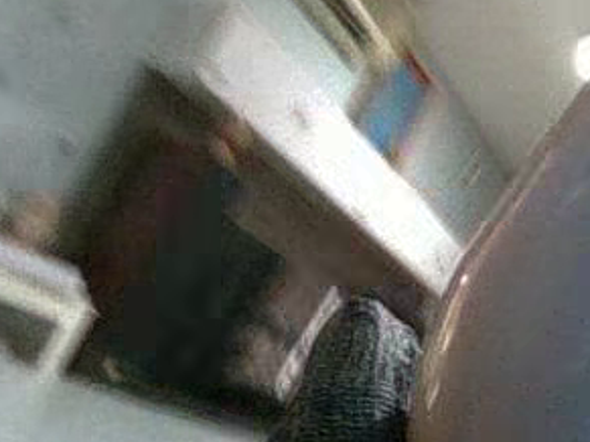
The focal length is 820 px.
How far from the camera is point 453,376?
6.1 centimetres

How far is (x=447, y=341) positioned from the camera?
63 mm

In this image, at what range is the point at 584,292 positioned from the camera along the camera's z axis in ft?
0.19

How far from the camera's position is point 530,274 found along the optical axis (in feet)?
0.19

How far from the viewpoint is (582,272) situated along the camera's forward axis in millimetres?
57
